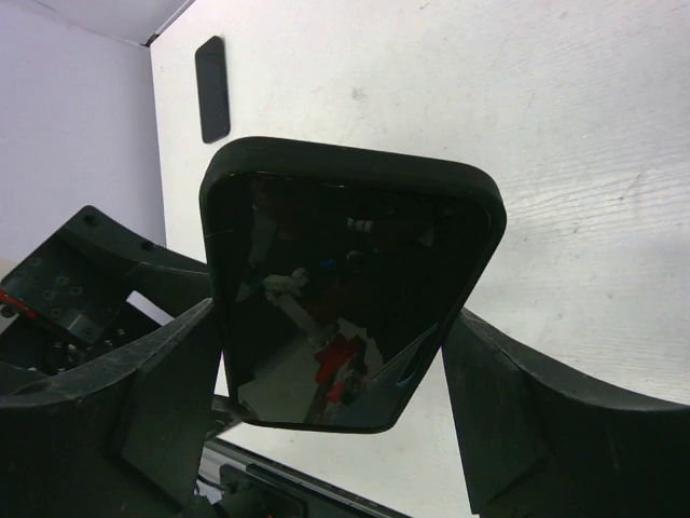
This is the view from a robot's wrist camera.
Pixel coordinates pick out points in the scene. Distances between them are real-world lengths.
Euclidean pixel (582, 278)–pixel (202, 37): 25.3 inches
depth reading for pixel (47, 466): 2.3 inches
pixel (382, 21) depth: 16.5 inches
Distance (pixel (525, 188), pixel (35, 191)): 28.7 inches
